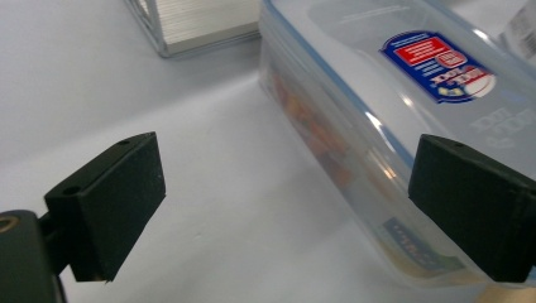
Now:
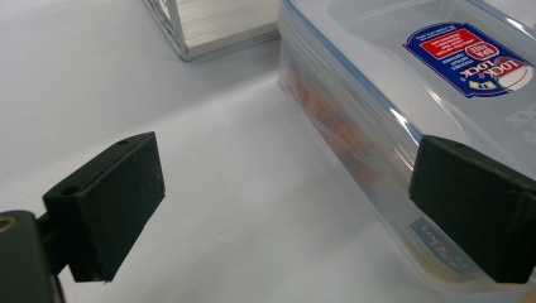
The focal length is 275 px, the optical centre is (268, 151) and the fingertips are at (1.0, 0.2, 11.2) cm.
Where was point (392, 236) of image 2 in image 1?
[366, 235]
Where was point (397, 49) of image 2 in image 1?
[374, 54]
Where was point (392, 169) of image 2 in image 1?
[367, 171]
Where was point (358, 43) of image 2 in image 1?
[336, 47]
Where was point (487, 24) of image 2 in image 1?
[456, 34]
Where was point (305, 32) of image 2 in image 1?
[285, 34]
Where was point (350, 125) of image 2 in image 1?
[328, 127]
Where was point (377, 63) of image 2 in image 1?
[354, 67]
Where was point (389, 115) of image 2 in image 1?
[365, 118]
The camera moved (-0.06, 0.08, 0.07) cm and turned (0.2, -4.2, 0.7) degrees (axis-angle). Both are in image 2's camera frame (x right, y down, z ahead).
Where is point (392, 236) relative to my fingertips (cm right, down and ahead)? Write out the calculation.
In image 1: (366, 235)
Lens distortion: small
Corrected for the turn = (366, 235) rotated by (-0.2, 4.2, -0.7) degrees = (391, 237)
Parallax in x = 391 - 392 = -1 px, too small to triangulate
Depth ≈ 15.9 cm
Right of the camera = (x - centre x) × depth / focal length = (392 - 268) × 15.9 / 275 = 7.2 cm
Down from the camera = (y - centre y) × depth / focal length = (236 - 151) × 15.9 / 275 = 4.9 cm
From the fingertips = (right, down, depth) - fingertips = (7.2, 4.9, 15.9) - (1.0, 0.2, 11.2) = (6.2, 4.7, 4.7) cm
Is that point where the fingertips would close? no
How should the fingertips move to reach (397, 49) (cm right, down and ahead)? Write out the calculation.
In image 1: (374, 54)
Lens distortion: small
Corrected for the turn = (374, 54) rotated by (-0.2, 4.2, -0.7) degrees = (396, 51)
Parallax in y = 51 - 49 = 2 px, too small to triangulate
Depth ≈ 14.1 cm
Right of the camera = (x - centre x) × depth / focal length = (397 - 268) × 14.1 / 275 = 6.6 cm
Down from the camera = (y - centre y) × depth / focal length = (49 - 151) × 14.1 / 275 = -5.2 cm
From the fingertips = (right, down, depth) - fingertips = (6.6, -5.2, 14.1) - (1.0, 0.2, 11.2) = (5.6, -5.4, 2.9) cm
Is that point where the fingertips would close? no
